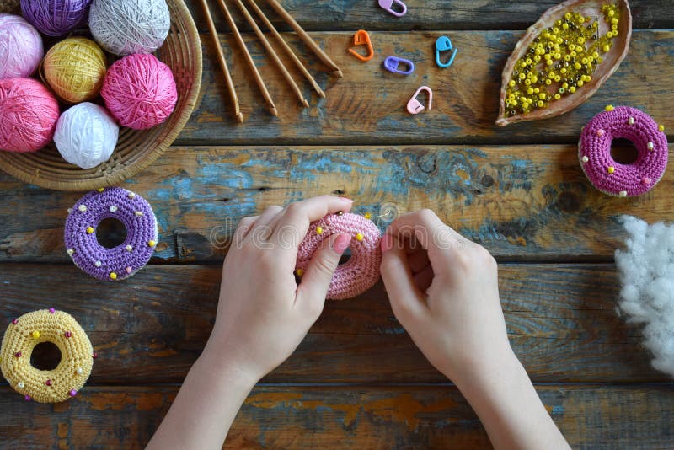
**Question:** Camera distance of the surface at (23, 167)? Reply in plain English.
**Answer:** The z-distance from the camera to the surface at (23, 167) is 24.0 inches.

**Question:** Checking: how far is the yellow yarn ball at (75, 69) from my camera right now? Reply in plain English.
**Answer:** The distance between the camera and the yellow yarn ball at (75, 69) comes out to 22.8 inches.

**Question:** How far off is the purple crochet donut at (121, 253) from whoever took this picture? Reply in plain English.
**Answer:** Along the camera's viewing axis, the purple crochet donut at (121, 253) is 23.6 inches out.

